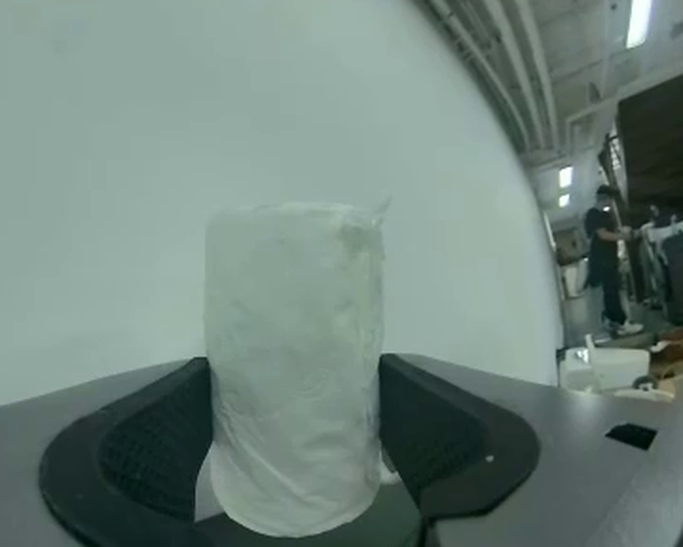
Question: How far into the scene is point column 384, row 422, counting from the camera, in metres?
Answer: Close to 0.091 metres.

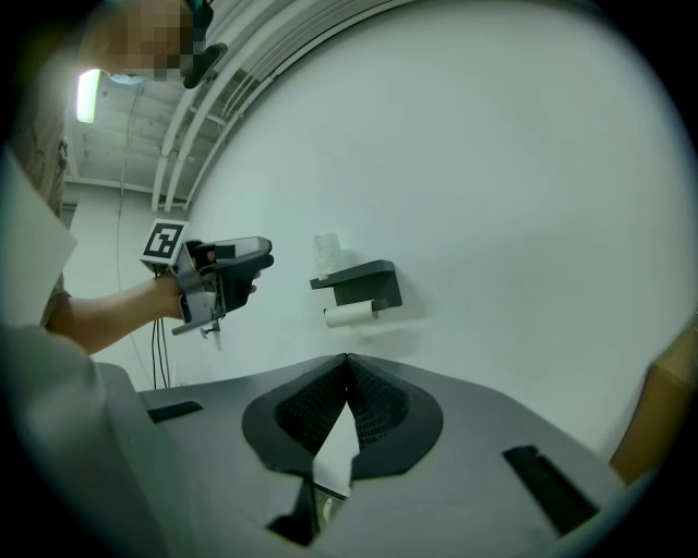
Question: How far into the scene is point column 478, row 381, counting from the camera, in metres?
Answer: Close to 0.259 metres.

